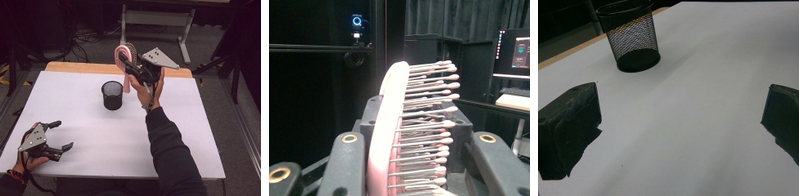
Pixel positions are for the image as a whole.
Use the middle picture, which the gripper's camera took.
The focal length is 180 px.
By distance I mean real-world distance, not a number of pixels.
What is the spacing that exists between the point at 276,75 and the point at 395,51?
2.751 ft

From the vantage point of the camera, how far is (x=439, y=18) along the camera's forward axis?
6.497ft

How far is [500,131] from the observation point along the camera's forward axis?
178.0 centimetres

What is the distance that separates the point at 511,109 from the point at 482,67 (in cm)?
65.1

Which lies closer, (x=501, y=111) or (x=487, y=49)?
(x=501, y=111)

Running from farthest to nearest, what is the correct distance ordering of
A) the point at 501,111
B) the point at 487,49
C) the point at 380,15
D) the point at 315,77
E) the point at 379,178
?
the point at 487,49 → the point at 380,15 → the point at 315,77 → the point at 501,111 → the point at 379,178

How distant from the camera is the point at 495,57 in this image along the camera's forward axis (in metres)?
1.353

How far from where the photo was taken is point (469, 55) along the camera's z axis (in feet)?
5.404

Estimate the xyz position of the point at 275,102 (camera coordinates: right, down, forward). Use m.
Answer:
(-0.714, 0.026, 0.990)

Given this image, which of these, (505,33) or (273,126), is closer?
(273,126)

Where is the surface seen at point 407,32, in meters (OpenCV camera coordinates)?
(0.094, -0.815, 2.202)

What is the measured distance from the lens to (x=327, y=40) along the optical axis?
1139 mm

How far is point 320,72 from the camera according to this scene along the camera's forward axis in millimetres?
1158

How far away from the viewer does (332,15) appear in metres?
1.129

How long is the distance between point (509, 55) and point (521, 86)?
41.0 centimetres

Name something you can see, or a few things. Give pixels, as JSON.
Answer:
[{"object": "hairbrush", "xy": [400, 135]}]

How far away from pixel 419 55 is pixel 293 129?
1086 mm

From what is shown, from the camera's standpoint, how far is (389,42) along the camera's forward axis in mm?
1367
